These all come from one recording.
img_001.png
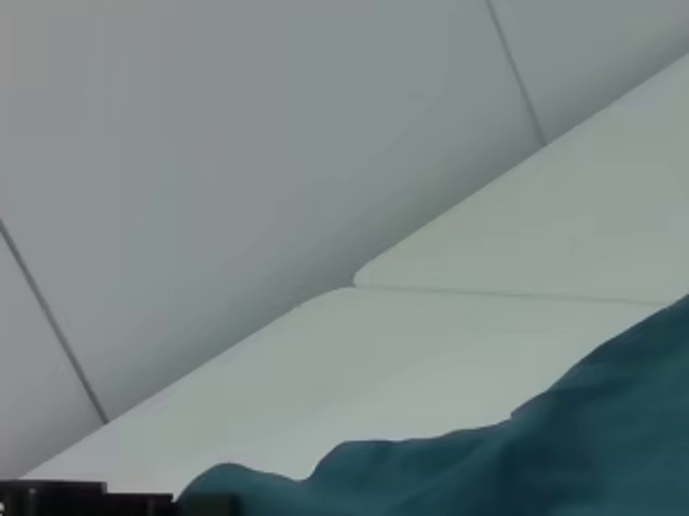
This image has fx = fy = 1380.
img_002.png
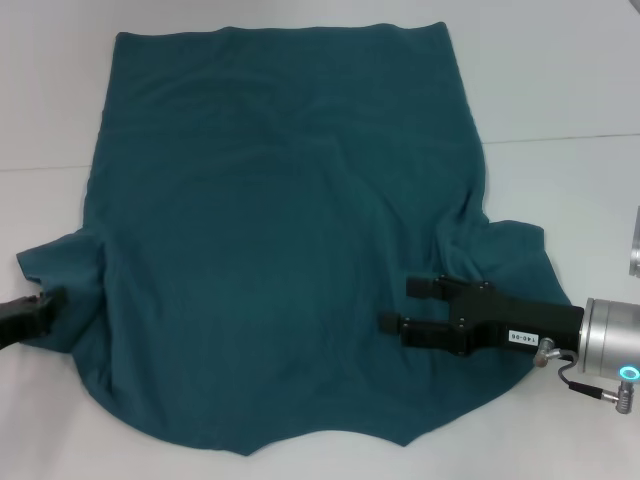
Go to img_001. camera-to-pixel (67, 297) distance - 88.4cm.
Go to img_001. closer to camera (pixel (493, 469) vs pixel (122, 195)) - Pixel (493, 469).
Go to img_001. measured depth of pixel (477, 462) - 53.8cm.
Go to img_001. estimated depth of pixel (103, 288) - 89.4cm.
